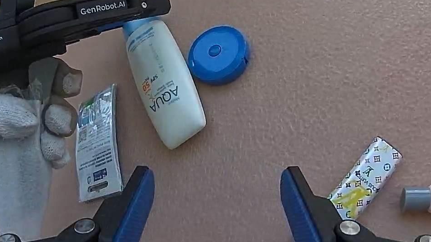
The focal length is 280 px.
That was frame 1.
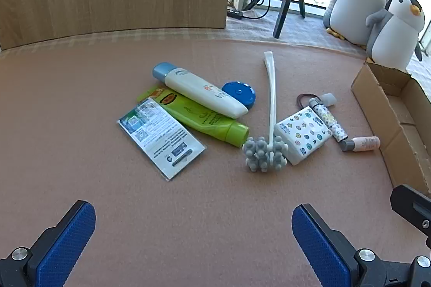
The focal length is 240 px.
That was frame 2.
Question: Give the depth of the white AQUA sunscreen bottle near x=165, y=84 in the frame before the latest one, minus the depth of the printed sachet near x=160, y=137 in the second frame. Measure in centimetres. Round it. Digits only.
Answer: -7

